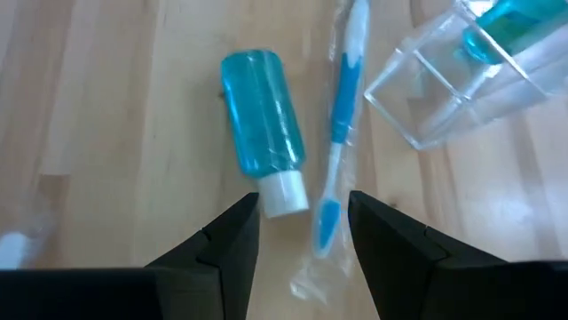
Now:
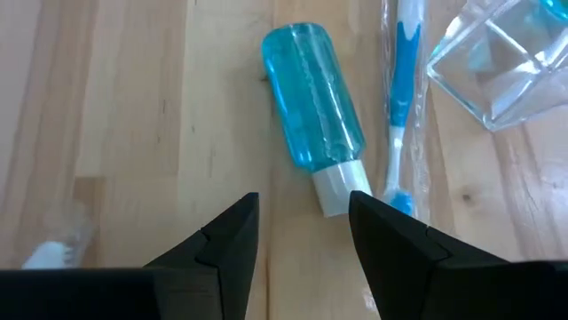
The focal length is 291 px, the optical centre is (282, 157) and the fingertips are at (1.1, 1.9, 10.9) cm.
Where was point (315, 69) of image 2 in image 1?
[266, 91]
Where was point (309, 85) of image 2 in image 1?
[260, 104]
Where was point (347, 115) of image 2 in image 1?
[291, 131]
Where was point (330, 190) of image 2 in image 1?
[272, 195]
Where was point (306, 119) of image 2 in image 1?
[255, 133]
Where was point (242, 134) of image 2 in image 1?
[198, 143]
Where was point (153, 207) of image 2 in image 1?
[112, 205]
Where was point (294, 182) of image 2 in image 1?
[242, 186]
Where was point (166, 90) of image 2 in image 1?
[132, 100]
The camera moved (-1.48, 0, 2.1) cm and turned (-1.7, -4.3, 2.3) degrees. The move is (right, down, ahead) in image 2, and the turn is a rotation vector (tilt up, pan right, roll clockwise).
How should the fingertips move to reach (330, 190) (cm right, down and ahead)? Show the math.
In image 1: (272, 195)
Lens distortion: small
Without the rotation = (272, 195) rotated by (1.7, 4.3, -2.3) degrees = (295, 186)
Shift in x = 295 − 330 = -35 px
Pixels from centre = 295 − 282 = 13 px
Depth = (focal length × move right − pixels from centre × move ahead) ÷ shift = (291 × (-1.48) − 13 × 2.1) ÷ (-35) = (-430.68 − 27.3) ÷ (-35) = -457.98 ÷ (-35) = 13.1 cm
Right of the camera = (x − centre x) × depth ÷ focal length = (330 − 282) × 13.1 ÷ 291 = 2.2 cm
Down from the camera = (y − centre y) × depth ÷ focal length = (190 − 157) × 13.1 ÷ 291 = 1.5 cm
Offset = (right, down, depth) − fingertips = (2.2, 1.5, 13.1) − (1.1, 1.9, 10.9) = (1.1, -0.4, 2.2) cm
If I closed now, would that point be between the fingertips? no
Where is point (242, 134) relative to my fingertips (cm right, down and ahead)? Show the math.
In image 1: (198, 143)
Lens distortion: small
Without the rotation = (198, 143) rotated by (1.7, 4.3, -2.3) degrees = (220, 138)
Shift in x = 220 − 242 = -22 px
Pixels from centre = 220 − 282 = -62 px
Depth = (focal length × move right − pixels from centre × move ahead) ÷ shift = (291 × (-1.48) − (-62) × 2.1) ÷ (-22) = (-430.68 − (-130.2)) ÷ (-22) = -300.48 ÷ (-22) = 13.7 cm
Right of the camera = (x − centre x) × depth ÷ focal length = (242 − 282) × 13.7 ÷ 291 = -1.9 cm
Down from the camera = (y − centre y) × depth ÷ focal length = (134 − 157) × 13.7 ÷ 291 = -1.1 cm
Offset = (right, down, depth) − fingertips = (-1.9, -1.1, 13.7) − (1.1, 1.9, 10.9) = (-3.0, -3.0, 2.8) cm
If I closed now, would that point be between the fingertips? no
